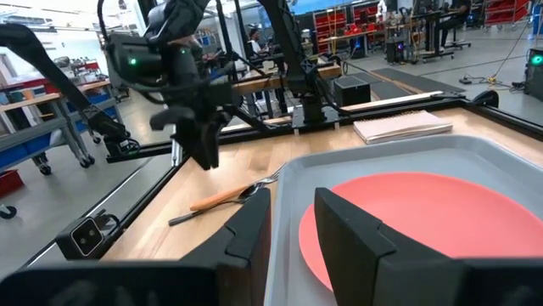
### Please tell me the depth of the spot at column 529, row 146 as seen from the camera. Report lengths in cm. Just the number.
46.5

### Give me the depth of the spot at column 383, row 249. Report lengths in cm. Just the number.
6.1

### Is the spot at column 383, row 27 nearer to the camera than the spot at column 320, row 155, or the other way round?
spot at column 320, row 155

